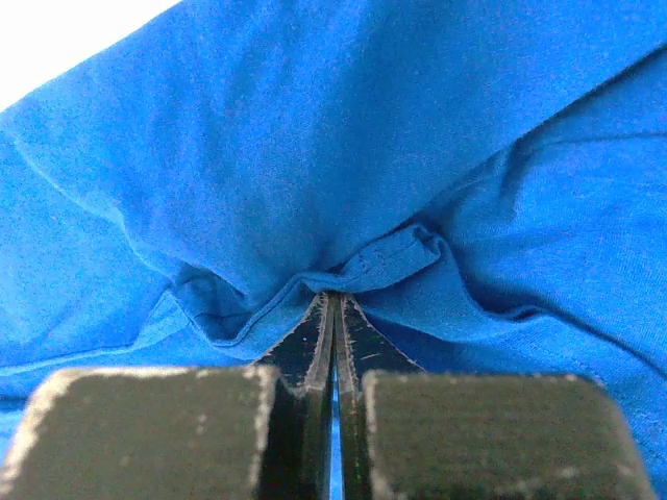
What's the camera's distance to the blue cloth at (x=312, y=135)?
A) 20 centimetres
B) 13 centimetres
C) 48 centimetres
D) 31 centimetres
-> B
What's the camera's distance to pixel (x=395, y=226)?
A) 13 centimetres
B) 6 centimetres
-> A
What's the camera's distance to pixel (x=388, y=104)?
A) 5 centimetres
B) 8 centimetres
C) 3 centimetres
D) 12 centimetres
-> D
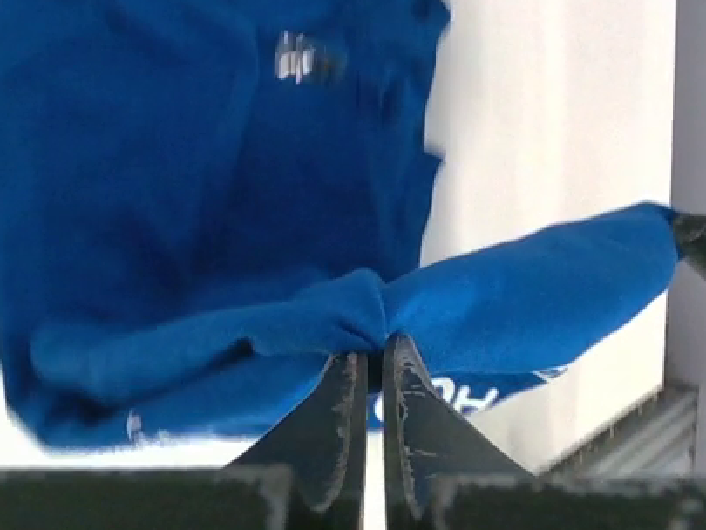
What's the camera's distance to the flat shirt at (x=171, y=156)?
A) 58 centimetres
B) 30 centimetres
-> B
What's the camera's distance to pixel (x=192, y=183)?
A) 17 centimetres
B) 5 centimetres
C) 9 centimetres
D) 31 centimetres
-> D
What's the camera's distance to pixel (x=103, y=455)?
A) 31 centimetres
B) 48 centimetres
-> A
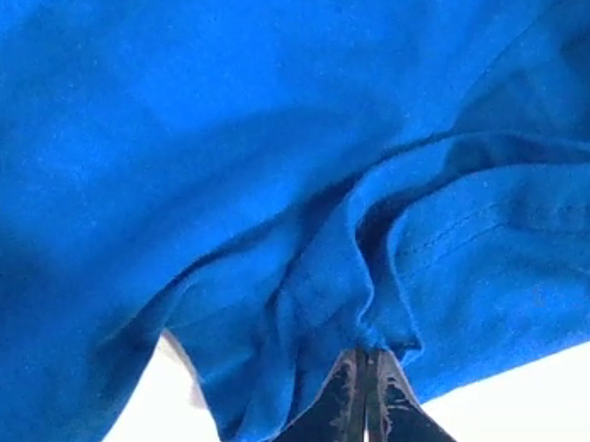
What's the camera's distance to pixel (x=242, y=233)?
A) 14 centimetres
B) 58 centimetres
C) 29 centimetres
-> A
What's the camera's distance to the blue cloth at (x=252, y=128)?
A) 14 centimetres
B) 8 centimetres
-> A
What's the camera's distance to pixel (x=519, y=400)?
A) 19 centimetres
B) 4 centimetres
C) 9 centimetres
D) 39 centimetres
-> A
